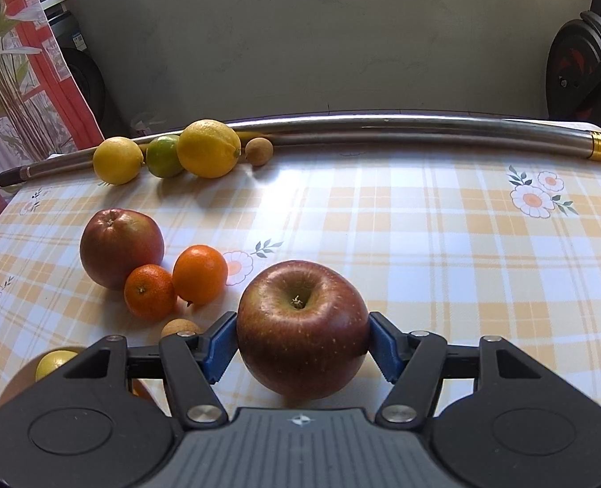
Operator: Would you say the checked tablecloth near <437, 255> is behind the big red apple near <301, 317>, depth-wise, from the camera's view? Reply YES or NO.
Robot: YES
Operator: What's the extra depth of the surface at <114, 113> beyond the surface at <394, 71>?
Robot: About 33 cm
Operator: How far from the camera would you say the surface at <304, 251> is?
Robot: About 23 cm
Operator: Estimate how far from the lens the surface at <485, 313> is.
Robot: About 17 cm
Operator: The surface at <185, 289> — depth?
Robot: About 20 cm
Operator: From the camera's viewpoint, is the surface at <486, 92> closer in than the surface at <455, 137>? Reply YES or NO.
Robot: NO
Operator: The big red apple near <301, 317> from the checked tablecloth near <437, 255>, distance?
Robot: About 13 cm
